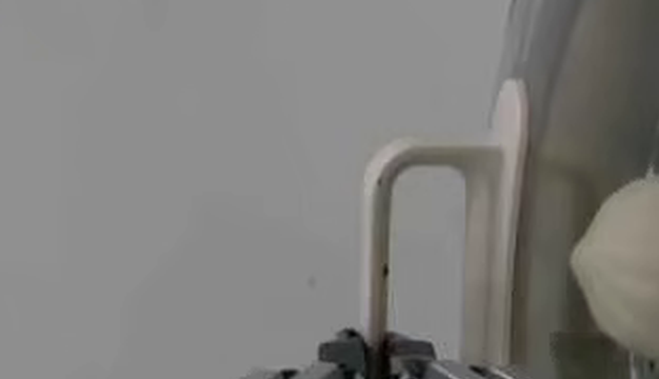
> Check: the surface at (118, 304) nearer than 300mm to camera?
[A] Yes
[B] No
B
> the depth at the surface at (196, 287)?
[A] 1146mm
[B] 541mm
B
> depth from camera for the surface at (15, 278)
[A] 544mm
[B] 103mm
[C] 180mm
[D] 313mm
A
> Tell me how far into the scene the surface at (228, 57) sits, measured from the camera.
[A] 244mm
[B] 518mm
B
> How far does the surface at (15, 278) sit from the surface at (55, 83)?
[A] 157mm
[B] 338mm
A
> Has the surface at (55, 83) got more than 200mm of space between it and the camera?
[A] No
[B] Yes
B
